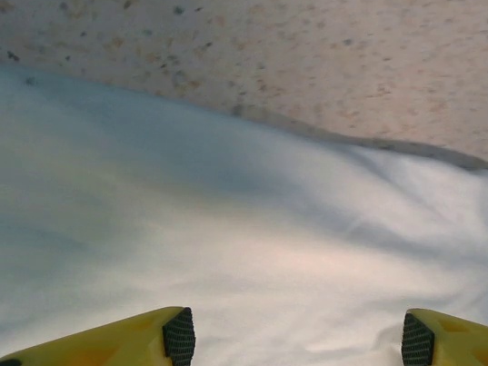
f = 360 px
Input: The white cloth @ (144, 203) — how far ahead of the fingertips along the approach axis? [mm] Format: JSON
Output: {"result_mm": 38}
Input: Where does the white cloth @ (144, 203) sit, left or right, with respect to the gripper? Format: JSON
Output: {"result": "left"}
